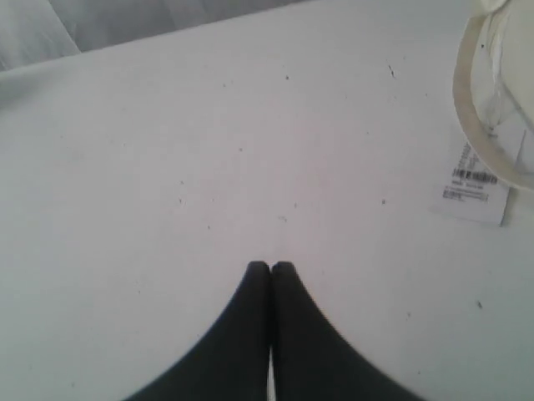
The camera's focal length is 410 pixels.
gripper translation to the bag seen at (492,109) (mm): right: 169, then up: 13, then forward: 210
